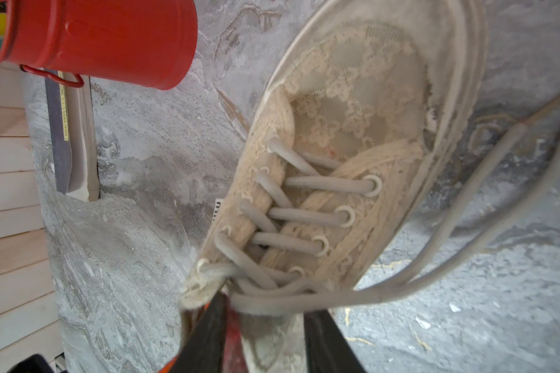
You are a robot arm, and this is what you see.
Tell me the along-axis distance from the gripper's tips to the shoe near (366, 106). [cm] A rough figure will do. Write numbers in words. six centimetres
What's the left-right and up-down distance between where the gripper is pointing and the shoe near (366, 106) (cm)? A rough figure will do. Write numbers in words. five centimetres to the right and six centimetres up
